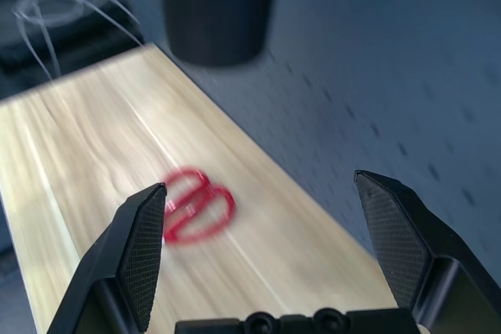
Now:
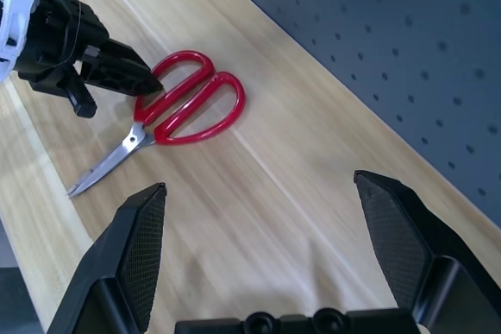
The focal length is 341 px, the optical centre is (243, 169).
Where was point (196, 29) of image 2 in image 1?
[205, 157]
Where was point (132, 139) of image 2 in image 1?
hidden
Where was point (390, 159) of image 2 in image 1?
[358, 269]
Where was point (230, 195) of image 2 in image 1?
[228, 296]
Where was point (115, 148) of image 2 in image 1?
hidden
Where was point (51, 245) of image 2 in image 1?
hidden
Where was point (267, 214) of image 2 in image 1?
hidden
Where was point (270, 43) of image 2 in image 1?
[263, 171]
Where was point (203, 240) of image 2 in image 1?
hidden
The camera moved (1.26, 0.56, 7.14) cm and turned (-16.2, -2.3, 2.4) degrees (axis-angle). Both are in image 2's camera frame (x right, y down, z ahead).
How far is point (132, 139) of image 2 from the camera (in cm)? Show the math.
In image 1: hidden, so can't triangulate
Depth by eye ≈ 27.0 cm
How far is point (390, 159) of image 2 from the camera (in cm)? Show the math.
In image 1: (358, 269)
Lens distortion: small
Without the rotation = (358, 269) rotated by (16.2, 2.3, -2.4) degrees = (371, 166)
Shift in x = 371 - 390 = -19 px
Pixels from centre = 371 - 243 = 128 px
Depth = (focal length · move right - pixels from centre · move ahead) / shift = (341 · 1.26 - 128 · 7.14) / (-19) = (429.66 - 913.92) / (-19) = -484.26 / (-19) = 25.5 cm
